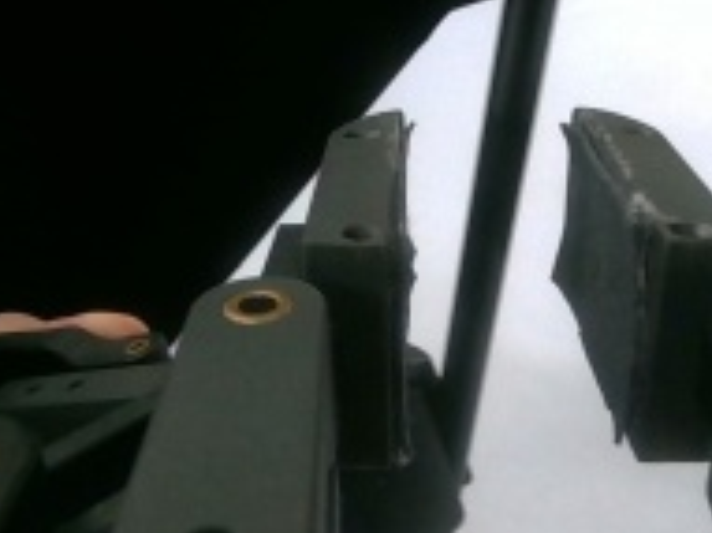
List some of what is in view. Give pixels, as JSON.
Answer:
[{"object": "thin black rod", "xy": [520, 76]}]

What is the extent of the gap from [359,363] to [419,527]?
0.134 ft

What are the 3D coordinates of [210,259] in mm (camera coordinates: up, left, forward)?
(13, 205, 1192)

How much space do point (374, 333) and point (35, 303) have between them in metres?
1.08

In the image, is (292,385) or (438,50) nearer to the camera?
(292,385)

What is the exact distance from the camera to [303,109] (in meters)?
1.25

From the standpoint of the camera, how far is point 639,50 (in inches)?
14.88

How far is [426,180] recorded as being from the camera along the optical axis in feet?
1.41

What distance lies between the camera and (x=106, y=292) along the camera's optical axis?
112.4cm

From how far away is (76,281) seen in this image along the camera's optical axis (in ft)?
3.61

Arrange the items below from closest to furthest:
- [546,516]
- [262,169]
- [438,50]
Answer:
[546,516] → [438,50] → [262,169]

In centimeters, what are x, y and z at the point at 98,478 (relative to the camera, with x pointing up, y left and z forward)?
(-1.8, 2.2, 7.3)

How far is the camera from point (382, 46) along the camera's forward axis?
4.345ft

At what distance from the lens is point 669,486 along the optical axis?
21.6 cm

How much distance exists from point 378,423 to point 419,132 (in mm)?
401

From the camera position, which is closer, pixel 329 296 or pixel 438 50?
pixel 329 296

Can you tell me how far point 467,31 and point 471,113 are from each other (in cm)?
10.6

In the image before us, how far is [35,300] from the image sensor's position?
1.08 metres
